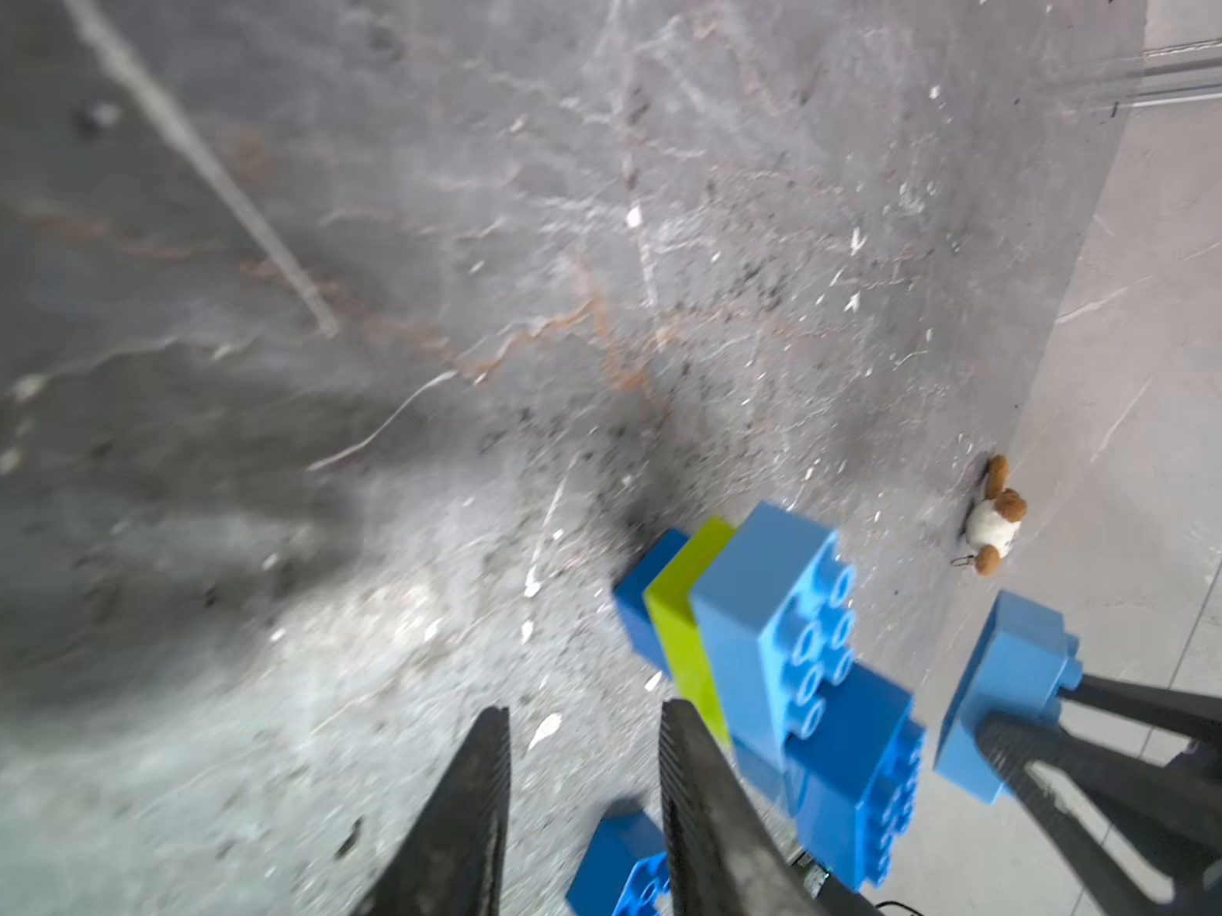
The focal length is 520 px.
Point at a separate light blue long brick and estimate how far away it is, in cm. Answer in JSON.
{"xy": [776, 618], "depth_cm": 11.1}
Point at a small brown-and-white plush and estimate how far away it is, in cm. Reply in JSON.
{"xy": [993, 521], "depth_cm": 49.2}
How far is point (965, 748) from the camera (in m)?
0.19
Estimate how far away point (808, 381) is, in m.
0.21
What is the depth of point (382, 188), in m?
0.09
